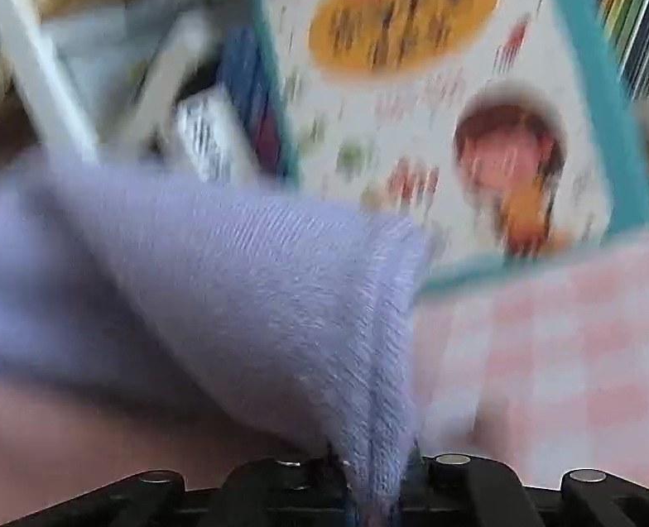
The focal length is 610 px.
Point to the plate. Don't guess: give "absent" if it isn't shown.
absent
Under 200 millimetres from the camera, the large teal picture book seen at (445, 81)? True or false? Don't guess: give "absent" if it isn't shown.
False.
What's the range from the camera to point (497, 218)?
386 millimetres.
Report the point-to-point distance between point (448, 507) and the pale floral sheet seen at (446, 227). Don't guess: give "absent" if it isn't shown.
absent
